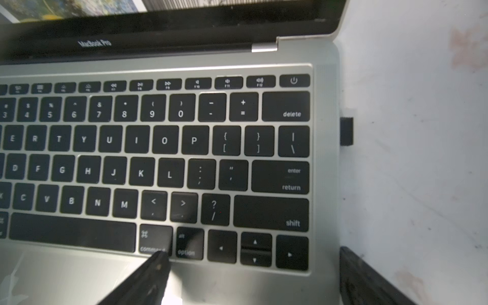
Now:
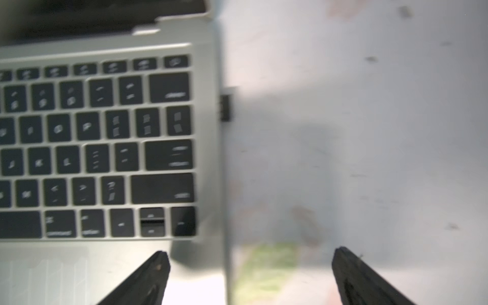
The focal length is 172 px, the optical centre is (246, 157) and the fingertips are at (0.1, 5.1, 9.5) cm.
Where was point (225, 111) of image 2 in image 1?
[344, 136]
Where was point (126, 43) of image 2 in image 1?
[242, 60]
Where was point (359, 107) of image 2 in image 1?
out of view
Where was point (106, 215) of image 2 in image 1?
[205, 236]
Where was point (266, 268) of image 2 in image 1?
out of view
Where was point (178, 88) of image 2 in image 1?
[295, 107]
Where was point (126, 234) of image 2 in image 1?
[224, 260]
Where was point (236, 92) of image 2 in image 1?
[355, 117]
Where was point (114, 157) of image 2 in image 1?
[219, 174]
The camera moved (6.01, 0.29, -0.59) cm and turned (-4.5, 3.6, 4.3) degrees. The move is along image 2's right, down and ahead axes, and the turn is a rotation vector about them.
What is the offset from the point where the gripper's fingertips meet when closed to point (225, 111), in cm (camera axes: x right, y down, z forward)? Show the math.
Same point in image 1: (344, 136)
Lens distortion: small
Without the rotation = (344, 136) rotated by (4.5, -3.6, -4.3) degrees = (329, 116)
Parallax in x = 329 - 225 = 104 px
Pixels from centre = 329 - 246 = 83 px
Depth = (focal length * move right - pixels from centre * move ahead) / parallax = (172 * 6.01 - 83 * (-0.59)) / 104 = (1033.72 - (-48.97)) / 104 = 1082.69 / 104 = 10.4 cm
Right of the camera ~ -1.2 cm
Down from the camera ~ -2.6 cm
Offset = (right, down, depth) - fingertips = (-1.2, -2.6, 10.4) - (0.1, 5.1, 9.5) = (-1.3, -7.7, 0.9) cm
Between the fingers? no
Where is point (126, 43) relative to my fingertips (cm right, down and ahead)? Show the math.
Same point in image 1: (242, 60)
Lens distortion: small
Without the rotation = (242, 60) rotated by (4.5, -3.6, -4.3) degrees = (222, 42)
Parallax in x = 222 - 126 = 96 px
Pixels from centre = 222 - 246 = -24 px
Depth = (focal length * move right - pixels from centre * move ahead) / parallax = (172 * 6.01 - (-24) * (-0.59)) / 96 = (1033.72 - 14.16) / 96 = 1019.56 / 96 = 10.6 cm
Right of the camera ~ -7.4 cm
Down from the camera ~ -6.6 cm
Offset = (right, down, depth) - fingertips = (-7.4, -6.6, 10.6) - (0.1, 5.1, 9.5) = (-7.5, -11.7, 1.1) cm
Between the fingers? no
